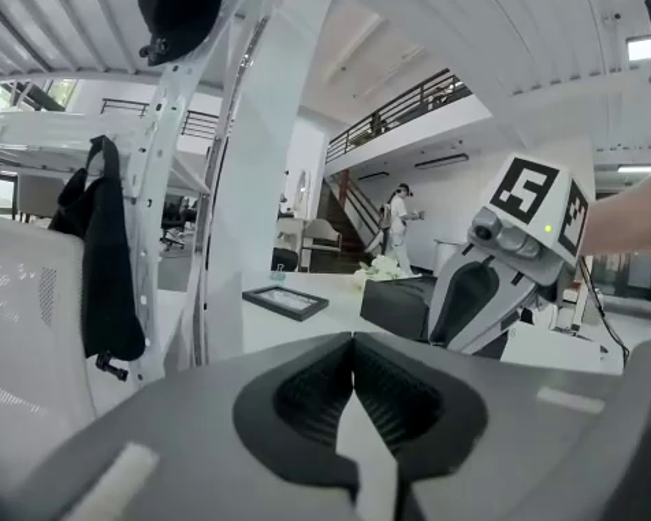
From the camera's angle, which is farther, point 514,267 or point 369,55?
point 369,55

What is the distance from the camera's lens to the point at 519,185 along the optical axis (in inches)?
4.69

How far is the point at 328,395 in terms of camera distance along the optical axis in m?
0.086

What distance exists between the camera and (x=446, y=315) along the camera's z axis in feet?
0.599

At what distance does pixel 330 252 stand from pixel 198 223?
218.7cm

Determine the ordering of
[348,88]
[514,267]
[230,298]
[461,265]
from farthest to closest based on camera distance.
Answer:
[348,88]
[230,298]
[461,265]
[514,267]

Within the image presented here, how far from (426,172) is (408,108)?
1432 mm

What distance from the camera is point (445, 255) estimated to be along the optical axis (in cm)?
358.9

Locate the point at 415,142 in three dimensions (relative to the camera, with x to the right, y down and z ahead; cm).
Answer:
(152.5, -204.4, 299.3)

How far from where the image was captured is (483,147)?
8.969ft

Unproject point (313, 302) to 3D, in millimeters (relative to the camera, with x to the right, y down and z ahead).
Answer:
(-26, 92, 449)

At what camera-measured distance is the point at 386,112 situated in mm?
3684

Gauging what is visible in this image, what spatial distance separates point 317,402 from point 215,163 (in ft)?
2.762

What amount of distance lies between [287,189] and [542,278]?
356.1cm

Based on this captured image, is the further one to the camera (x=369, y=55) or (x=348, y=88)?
(x=348, y=88)

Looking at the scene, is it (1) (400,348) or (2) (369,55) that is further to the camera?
(2) (369,55)

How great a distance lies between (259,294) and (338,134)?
6394mm

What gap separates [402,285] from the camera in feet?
1.461

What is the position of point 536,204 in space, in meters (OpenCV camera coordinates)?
(0.158, -0.038, 0.103)

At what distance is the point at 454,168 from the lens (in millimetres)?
3293

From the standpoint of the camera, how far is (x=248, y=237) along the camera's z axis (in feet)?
2.266

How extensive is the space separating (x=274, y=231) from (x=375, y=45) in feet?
17.004

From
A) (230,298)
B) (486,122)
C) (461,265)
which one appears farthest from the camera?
(486,122)
